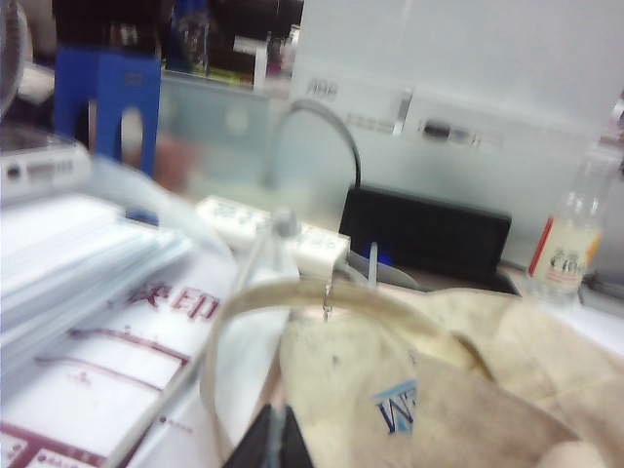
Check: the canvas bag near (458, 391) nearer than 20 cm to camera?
no
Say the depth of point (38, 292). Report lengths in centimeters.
Its depth is about 27.8 cm.
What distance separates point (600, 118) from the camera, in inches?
The depth is 27.2 in.
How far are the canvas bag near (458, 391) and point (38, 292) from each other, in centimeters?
approx 26.2 cm
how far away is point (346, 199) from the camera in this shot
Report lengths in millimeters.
Looks like 609 mm.
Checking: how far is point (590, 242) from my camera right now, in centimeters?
Approximately 53.9 cm.
